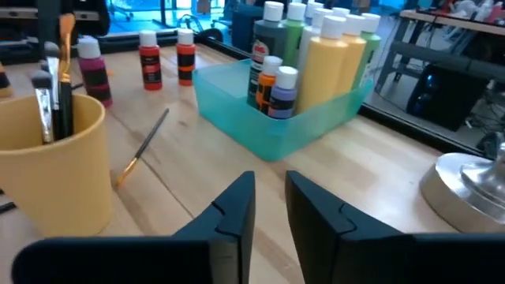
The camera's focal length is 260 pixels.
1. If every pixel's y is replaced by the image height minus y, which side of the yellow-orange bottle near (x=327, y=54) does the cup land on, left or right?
Left
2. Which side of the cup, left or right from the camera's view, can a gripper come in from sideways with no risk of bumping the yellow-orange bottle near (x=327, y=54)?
Left
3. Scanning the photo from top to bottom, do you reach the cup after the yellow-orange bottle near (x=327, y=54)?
Yes
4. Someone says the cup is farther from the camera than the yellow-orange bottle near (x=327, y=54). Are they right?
No
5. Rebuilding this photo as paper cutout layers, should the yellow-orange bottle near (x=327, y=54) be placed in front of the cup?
No
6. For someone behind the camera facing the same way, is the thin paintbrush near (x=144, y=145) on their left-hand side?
Yes
